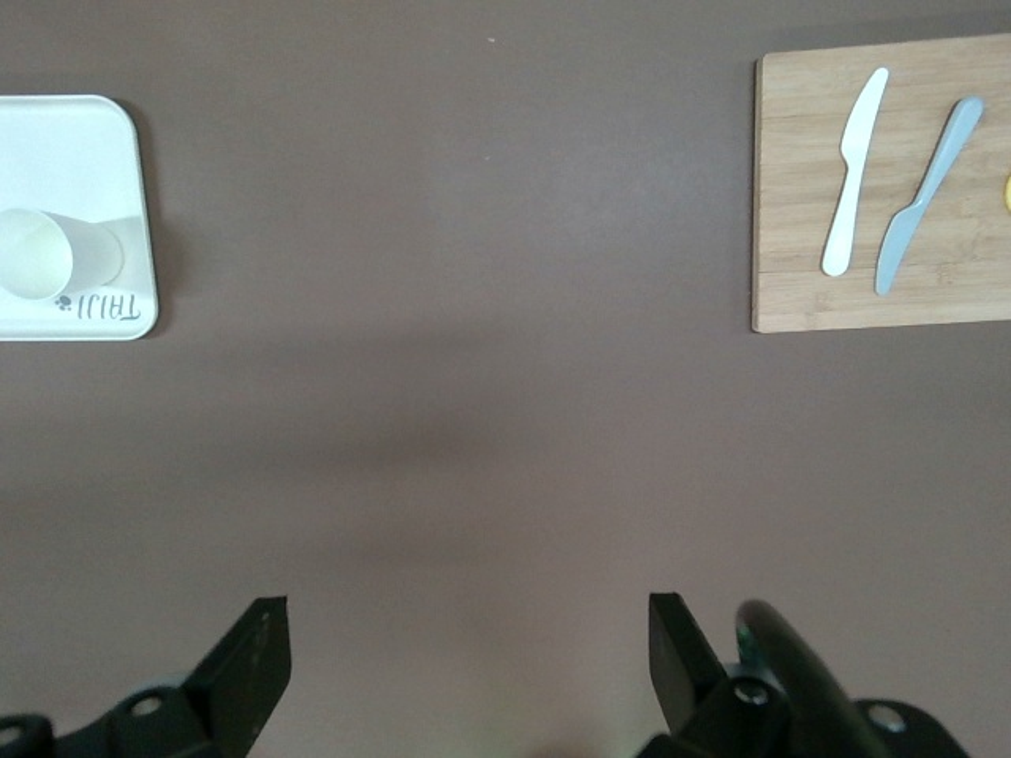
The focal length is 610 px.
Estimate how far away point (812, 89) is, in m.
0.52
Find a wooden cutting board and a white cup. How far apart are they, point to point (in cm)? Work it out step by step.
Wooden cutting board: at (953, 277), depth ≈ 54.7 cm
White cup: at (54, 253), depth ≈ 55.7 cm
Difference across the image ≈ 82.0 cm
Depth difference = 55.7 - 54.7 = 1.0 cm
Total distance = sqrt(difference across the image^2 + depth difference^2) = sqrt(82.0^2 + 1.0^2) = 82.0 cm
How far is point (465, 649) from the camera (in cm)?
65.5
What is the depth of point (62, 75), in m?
0.54
